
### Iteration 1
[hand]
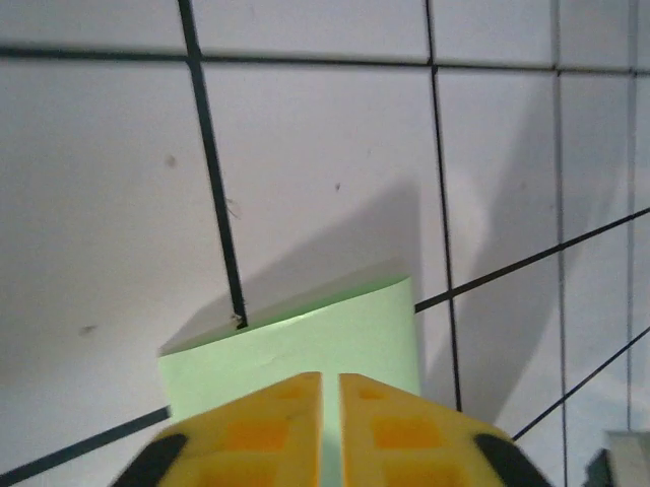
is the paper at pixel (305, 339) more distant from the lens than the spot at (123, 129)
yes

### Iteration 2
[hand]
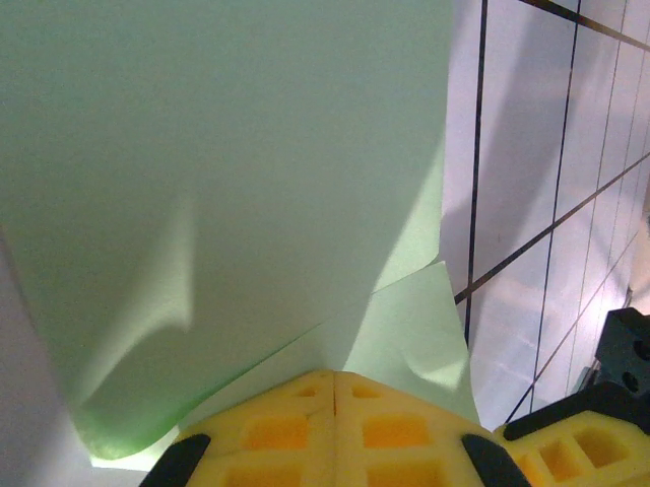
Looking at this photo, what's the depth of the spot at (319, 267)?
3.4 in
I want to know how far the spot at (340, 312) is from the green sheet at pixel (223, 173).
1.7 in
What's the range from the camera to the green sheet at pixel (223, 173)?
2.6 in

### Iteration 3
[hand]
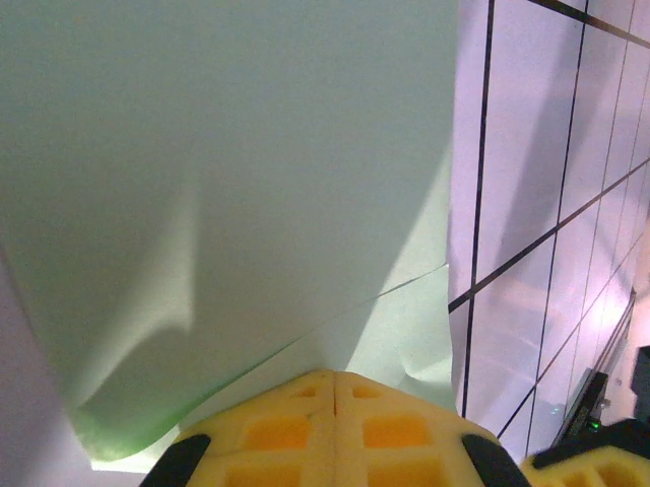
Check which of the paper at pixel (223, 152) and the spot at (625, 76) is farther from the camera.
the spot at (625, 76)
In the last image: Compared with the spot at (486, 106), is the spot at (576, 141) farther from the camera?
yes

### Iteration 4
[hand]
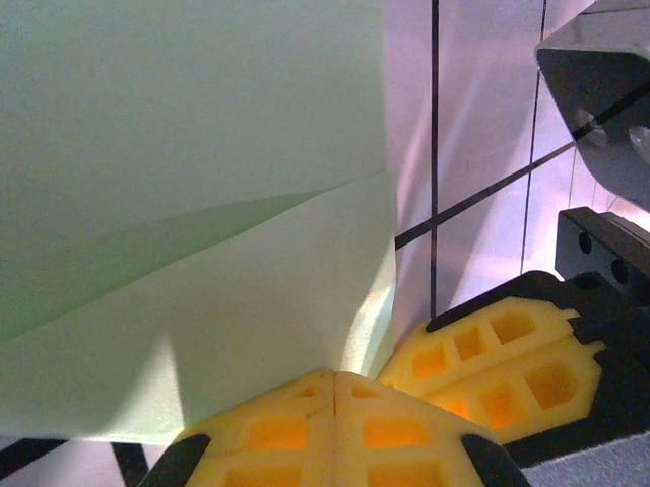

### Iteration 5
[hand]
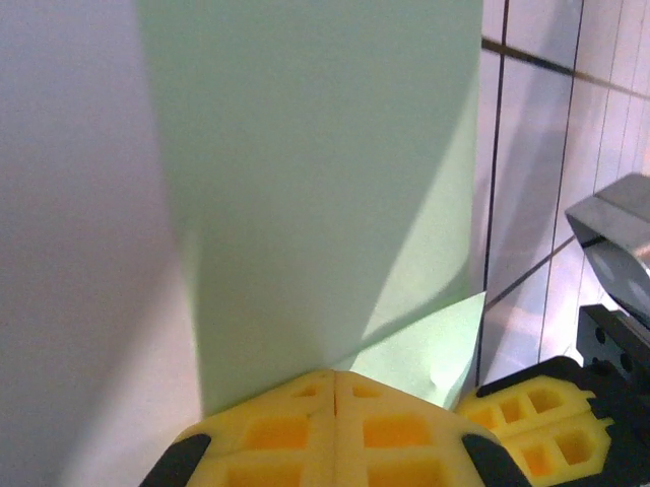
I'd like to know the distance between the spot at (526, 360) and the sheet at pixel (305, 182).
8.3 in
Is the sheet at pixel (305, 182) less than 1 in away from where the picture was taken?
no
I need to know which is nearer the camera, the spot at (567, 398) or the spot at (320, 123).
the spot at (320, 123)

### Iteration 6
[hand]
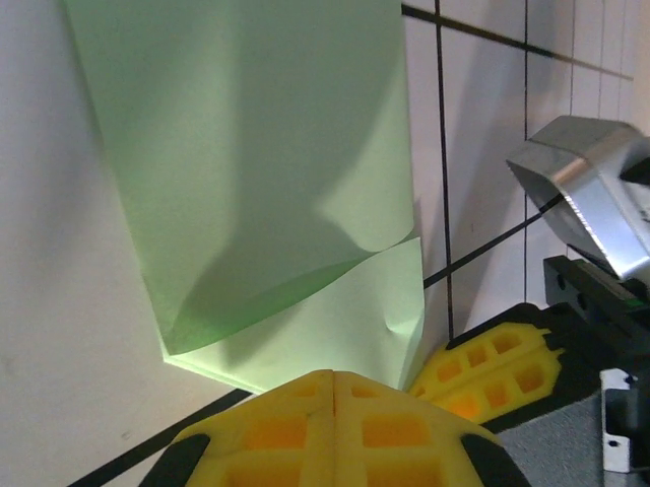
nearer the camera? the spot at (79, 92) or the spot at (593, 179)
the spot at (79, 92)
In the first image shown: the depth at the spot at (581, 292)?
10.1 in
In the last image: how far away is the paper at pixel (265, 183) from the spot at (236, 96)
0.8 in
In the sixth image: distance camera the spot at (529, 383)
5.2 in
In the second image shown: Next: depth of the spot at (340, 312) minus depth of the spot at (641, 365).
-1.4 in
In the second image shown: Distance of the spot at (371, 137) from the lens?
3.6 in
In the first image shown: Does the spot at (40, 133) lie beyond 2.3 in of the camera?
yes
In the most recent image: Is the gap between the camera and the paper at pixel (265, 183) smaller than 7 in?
yes
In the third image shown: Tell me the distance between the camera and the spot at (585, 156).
9.0 in
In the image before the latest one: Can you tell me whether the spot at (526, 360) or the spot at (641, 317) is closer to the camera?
the spot at (641, 317)
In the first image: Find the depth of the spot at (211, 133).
4.7 in
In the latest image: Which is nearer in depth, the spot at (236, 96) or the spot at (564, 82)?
the spot at (236, 96)
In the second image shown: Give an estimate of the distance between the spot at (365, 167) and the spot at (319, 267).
1.0 in
